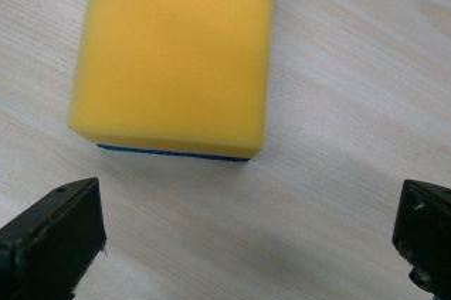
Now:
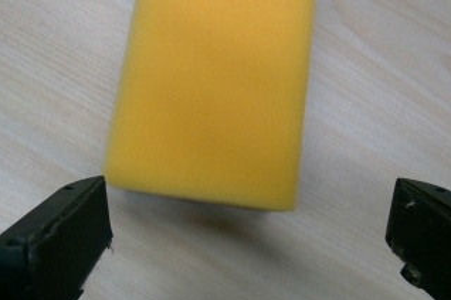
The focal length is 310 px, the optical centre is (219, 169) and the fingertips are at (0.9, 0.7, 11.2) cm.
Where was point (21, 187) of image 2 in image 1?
out of view
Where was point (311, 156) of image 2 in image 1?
[287, 106]
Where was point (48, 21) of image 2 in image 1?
out of view
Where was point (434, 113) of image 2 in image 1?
[412, 59]
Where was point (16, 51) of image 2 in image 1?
out of view
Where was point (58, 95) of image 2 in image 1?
[32, 59]
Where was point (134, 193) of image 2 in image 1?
[106, 147]
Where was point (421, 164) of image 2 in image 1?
[402, 111]
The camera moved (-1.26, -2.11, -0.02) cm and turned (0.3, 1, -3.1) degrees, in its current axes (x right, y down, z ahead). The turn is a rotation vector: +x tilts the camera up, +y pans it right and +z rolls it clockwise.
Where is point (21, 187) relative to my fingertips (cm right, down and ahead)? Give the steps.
Match in image 1: out of view, so can't triangulate
Depth ≈ 13.5 cm
Right of the camera = (x − centre x) × depth / focal length = (21 − 219) × 13.5 / 310 = -8.6 cm
Down from the camera = (y − centre y) × depth / focal length = (187 − 169) × 13.5 / 310 = 0.8 cm
From the fingertips = (right, down, depth) − fingertips = (-8.6, 0.8, 13.5) − (0.9, 0.7, 11.2) = (-9.5, 0.1, 2.3) cm
If I closed now, would that point be between the fingertips? no
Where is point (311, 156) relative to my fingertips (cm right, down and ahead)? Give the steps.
Match in image 1: (287, 106)
Lens distortion: small
With the camera's turn undone = (287, 106) rotated by (-0.3, -1, 3.1) degrees = (285, 112)
Parallax in y = 112 − 156 = -44 px
Pixels from centre = 112 − 169 = -57 px
Depth = (focal length × move down − pixels from centre × move ahead) / parallax = (310 × (-2.11) − (-57) × (-0.02)) / (-44) = (-654.1 − 1.14) / (-44) = -655.24 / (-44) = 14.9 cm
Right of the camera = (x − centre x) × depth / focal length = (311 − 219) × 14.9 / 310 = 4.4 cm
Down from the camera = (y − centre y) × depth / focal length = (156 − 169) × 14.9 / 310 = -0.6 cm
From the fingertips = (right, down, depth) − fingertips = (4.4, -0.6, 14.9) − (0.9, 0.7, 11.2) = (3.5, -1.3, 3.7) cm
If I closed now, would that point be between the fingertips? no
